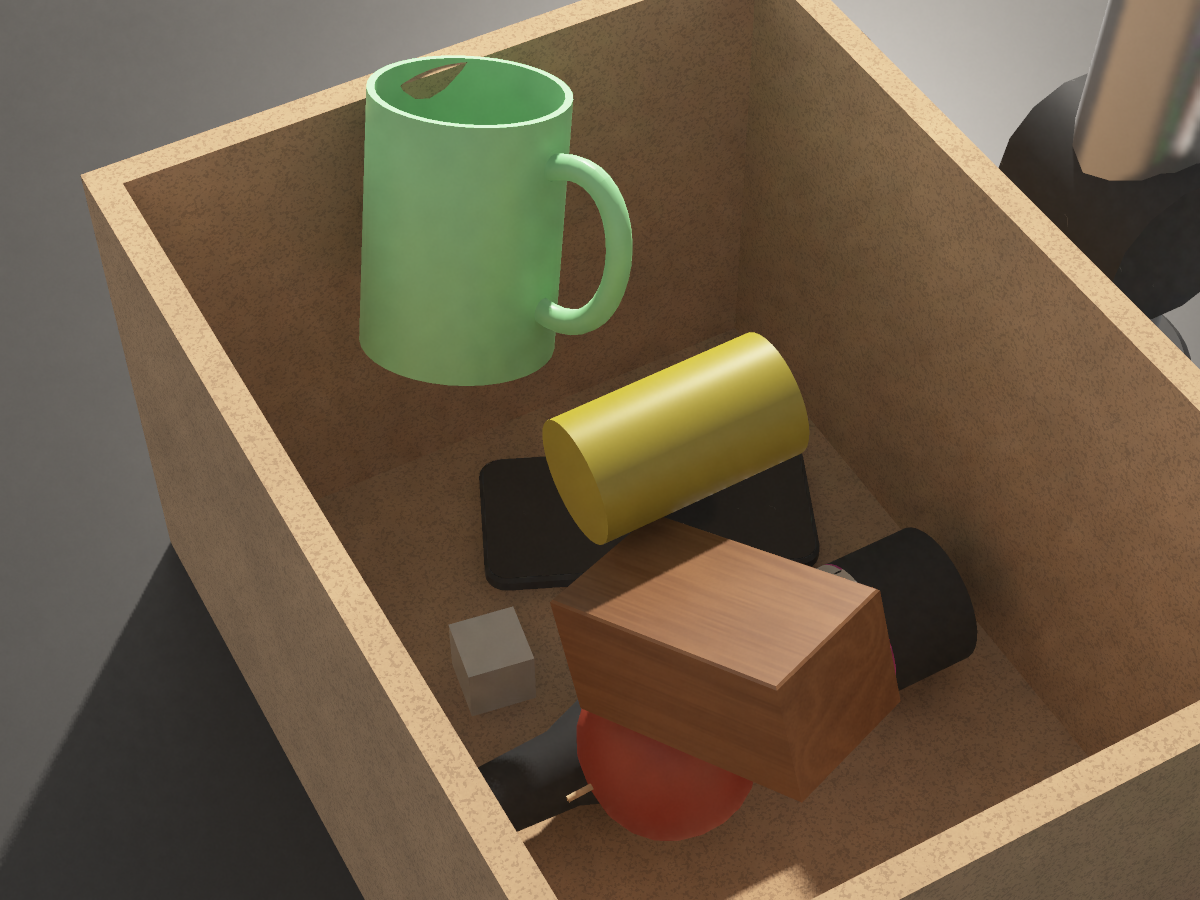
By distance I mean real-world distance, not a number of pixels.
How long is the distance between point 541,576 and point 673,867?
0.15m

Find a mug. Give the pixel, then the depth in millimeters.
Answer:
(475,223), 814 millimeters

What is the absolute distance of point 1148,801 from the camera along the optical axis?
0.67 m

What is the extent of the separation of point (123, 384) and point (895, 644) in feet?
1.31

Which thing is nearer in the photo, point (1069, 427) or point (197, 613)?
point (1069, 427)

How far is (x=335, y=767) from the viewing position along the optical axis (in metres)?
0.81

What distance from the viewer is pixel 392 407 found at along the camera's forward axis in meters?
0.98

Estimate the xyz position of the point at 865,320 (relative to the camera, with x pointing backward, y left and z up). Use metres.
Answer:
(-0.938, -0.113, 0.055)

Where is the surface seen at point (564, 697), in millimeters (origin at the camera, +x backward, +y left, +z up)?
(-927, 15, -104)

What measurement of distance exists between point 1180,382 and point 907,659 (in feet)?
0.63

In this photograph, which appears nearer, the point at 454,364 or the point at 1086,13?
the point at 454,364

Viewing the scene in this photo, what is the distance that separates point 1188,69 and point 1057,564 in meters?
0.20

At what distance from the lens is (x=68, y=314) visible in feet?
3.54

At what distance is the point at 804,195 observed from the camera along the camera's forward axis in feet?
3.10

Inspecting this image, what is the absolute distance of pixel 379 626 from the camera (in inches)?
26.90

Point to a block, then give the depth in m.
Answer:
(729,654), 0.718 m

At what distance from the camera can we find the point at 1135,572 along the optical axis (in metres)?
0.82

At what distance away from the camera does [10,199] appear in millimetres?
1133

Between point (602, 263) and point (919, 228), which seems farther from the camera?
point (602, 263)
